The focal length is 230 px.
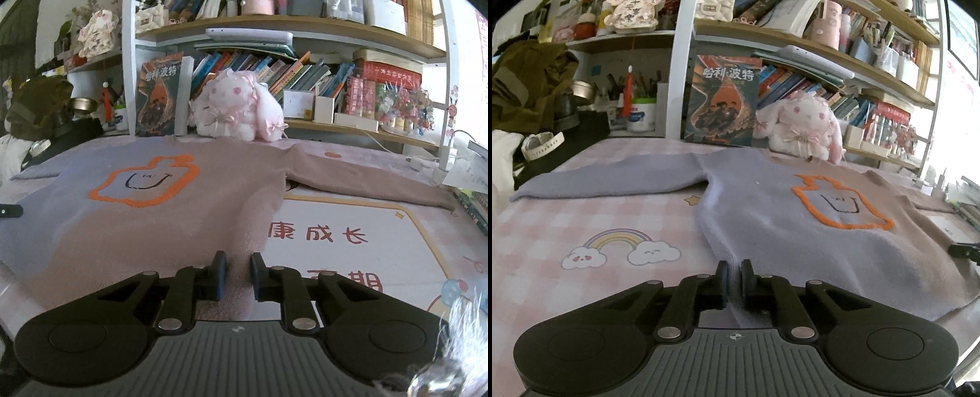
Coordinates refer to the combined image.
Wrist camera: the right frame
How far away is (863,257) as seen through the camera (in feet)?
0.58

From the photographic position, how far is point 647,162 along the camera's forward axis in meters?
0.34

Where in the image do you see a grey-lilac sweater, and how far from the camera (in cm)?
(766, 220), 21.9 cm

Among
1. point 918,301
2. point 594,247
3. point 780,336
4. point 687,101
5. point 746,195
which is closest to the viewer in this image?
point 780,336

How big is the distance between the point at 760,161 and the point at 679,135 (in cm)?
24.6

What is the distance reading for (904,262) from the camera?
16.7cm

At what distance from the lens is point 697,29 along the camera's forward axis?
0.47 m

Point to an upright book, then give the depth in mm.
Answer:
[723,101], 499 mm

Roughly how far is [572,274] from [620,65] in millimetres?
850

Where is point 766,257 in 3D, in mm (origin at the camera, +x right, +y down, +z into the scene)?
(22, 36, 171)

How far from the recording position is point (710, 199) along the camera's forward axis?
0.797 feet

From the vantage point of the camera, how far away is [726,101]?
19.62 inches

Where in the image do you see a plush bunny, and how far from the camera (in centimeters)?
(800, 128), 51.6 centimeters

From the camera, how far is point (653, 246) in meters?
0.19

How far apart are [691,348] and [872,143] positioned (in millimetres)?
836

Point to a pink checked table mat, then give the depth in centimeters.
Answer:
[583,214], 21.0 centimeters

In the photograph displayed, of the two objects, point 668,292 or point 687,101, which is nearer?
point 668,292

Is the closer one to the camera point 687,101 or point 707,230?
point 707,230

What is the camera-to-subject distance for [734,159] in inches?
15.49

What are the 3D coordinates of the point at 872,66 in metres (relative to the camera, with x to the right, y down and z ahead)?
(0.421, -0.449, 0.507)

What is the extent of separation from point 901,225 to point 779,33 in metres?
0.54
